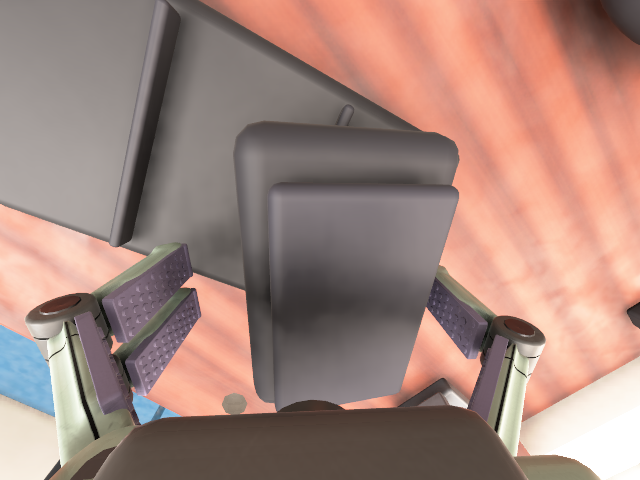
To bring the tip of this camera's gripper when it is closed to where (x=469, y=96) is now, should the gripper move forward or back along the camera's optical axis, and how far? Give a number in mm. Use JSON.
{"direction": "forward", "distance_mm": 30}

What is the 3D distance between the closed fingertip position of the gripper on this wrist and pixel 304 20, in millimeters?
152

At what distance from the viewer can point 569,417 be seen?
10.59 inches

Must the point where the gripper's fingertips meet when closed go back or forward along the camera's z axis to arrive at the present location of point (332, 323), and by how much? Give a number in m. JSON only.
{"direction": "back", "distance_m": 0.047}

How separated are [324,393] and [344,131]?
102 millimetres

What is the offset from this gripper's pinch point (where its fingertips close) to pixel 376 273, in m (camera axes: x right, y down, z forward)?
(0.025, -0.010, -0.052)

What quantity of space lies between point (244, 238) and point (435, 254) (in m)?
0.065

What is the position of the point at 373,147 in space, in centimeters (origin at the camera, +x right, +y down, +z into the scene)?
(1.7, -2.9, 7.4)

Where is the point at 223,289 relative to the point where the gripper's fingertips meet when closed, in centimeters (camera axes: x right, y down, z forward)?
(-7.6, 2.1, 7.2)

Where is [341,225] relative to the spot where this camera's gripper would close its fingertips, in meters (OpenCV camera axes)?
(0.013, -0.026, -0.062)

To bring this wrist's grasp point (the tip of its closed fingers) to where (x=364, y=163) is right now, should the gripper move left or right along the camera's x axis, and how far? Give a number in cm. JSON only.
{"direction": "right", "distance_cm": 2.0}

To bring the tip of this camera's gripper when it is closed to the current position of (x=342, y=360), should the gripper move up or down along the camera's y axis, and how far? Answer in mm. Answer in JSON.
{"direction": "down", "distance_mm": 26}

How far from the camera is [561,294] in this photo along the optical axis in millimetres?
226

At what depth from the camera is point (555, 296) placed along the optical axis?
226 mm

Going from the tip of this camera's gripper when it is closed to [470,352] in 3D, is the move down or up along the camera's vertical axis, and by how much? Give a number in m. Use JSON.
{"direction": "down", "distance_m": 0.022}

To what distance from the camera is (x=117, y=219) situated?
0.115 m

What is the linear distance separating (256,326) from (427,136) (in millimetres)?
94

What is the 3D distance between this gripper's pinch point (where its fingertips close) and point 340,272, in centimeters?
5.8

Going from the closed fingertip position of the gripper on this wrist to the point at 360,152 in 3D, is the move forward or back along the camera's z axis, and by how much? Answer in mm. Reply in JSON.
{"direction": "back", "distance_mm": 57}

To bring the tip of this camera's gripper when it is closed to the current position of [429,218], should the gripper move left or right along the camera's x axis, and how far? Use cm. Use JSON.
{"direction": "right", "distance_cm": 4.1}
